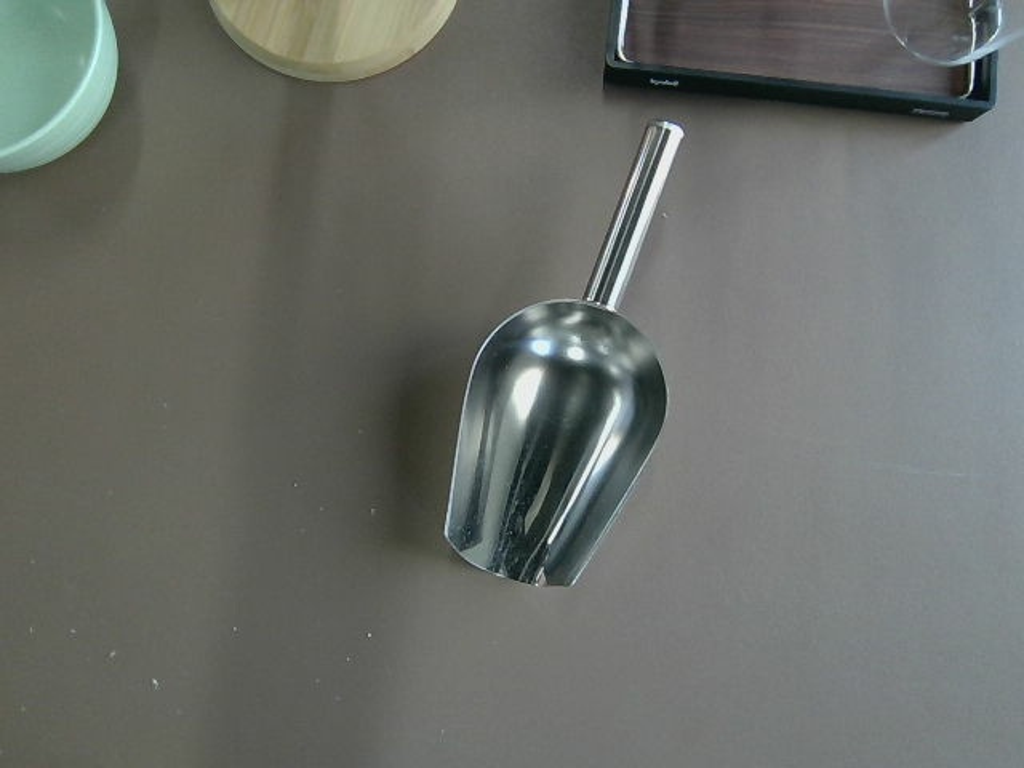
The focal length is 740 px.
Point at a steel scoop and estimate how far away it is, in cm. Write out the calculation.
Location: (567, 399)
Endpoints: (517, 580), (624, 188)
Span in the image = √((624 − 517)² + (580 − 188)²) = 406 px
Real span ≈ 20.2 cm
Distance = focal length × real span / span in the image = 740 × 20.2 / 406 = 36.8 cm
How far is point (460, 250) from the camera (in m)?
0.406
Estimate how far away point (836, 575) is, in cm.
38.5
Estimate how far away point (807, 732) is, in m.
0.376
